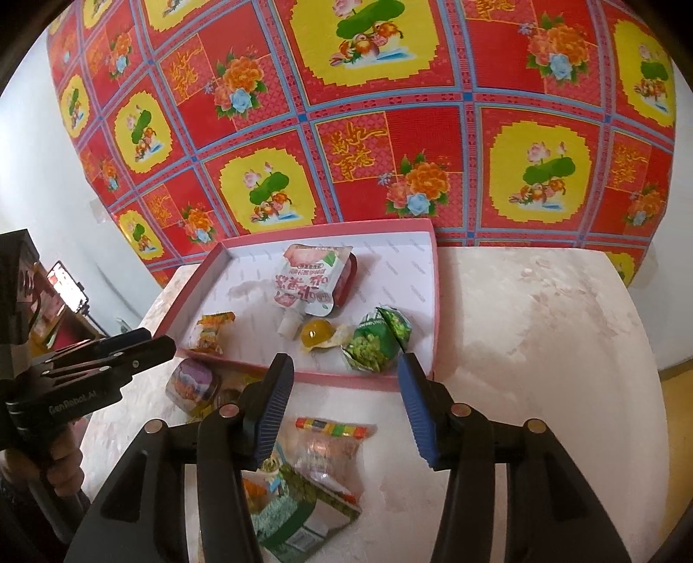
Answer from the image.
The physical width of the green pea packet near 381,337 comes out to 5.0 cm.
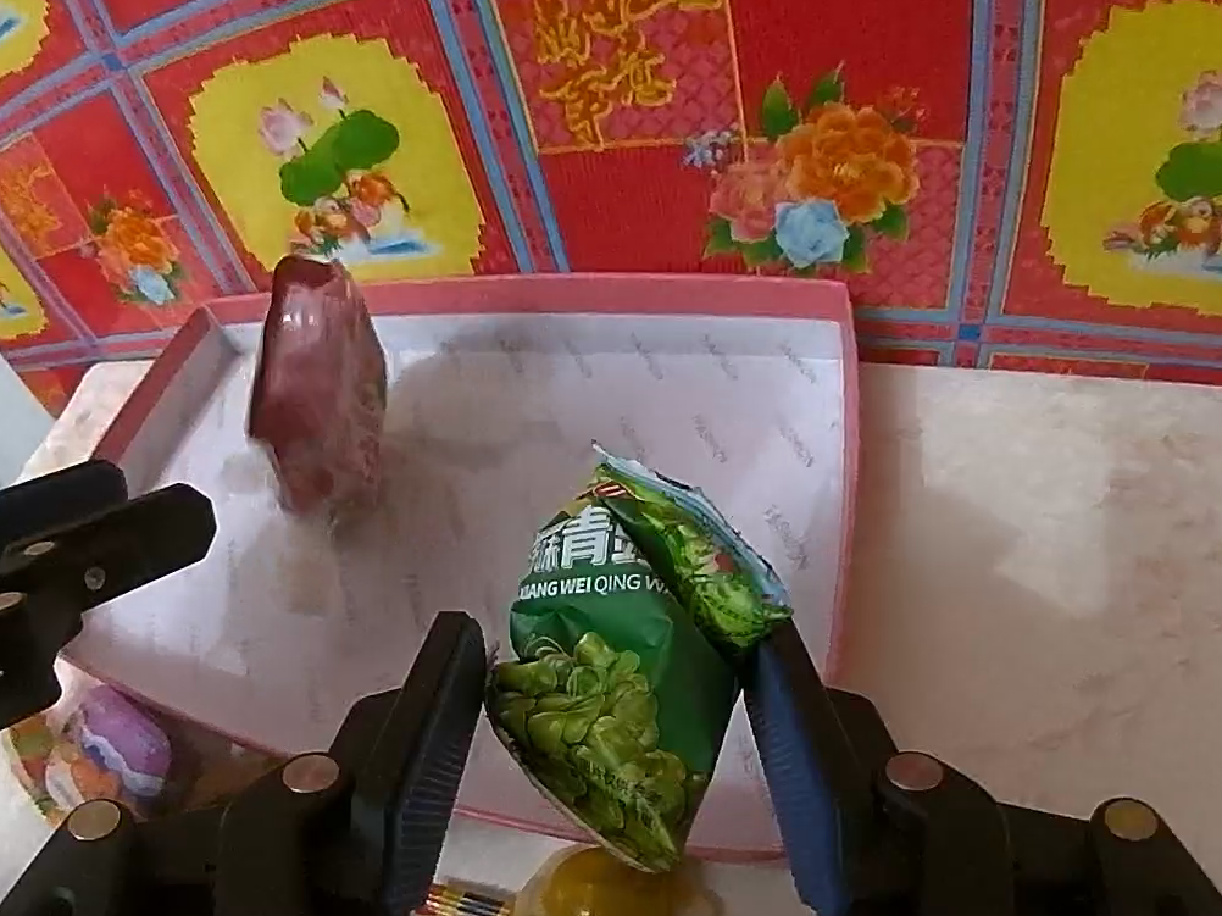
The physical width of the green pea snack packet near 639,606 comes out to 3.5 cm.
